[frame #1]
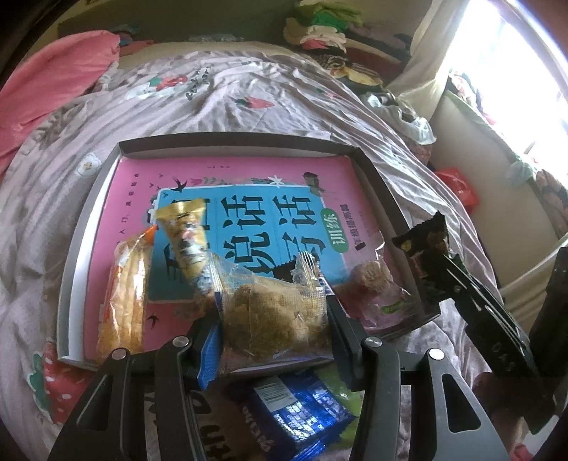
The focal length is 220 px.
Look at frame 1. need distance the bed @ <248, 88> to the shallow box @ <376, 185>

about 36.1 centimeters

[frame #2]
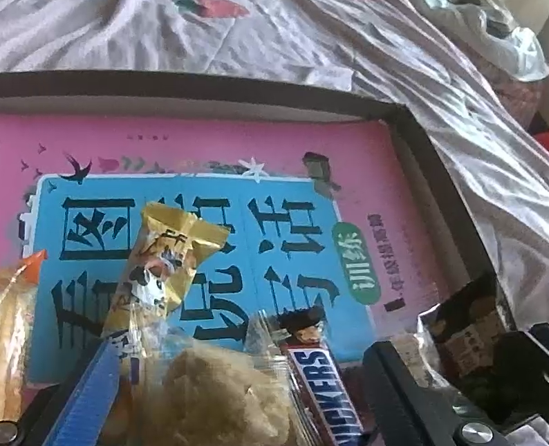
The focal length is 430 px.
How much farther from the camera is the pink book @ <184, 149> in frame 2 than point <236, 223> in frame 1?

5.6 centimeters

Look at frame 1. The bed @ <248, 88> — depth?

about 39.2 centimeters

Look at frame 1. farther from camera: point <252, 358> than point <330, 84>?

no

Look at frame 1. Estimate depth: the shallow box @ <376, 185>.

about 23.7 centimeters

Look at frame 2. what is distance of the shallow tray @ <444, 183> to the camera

about 26.1 centimeters

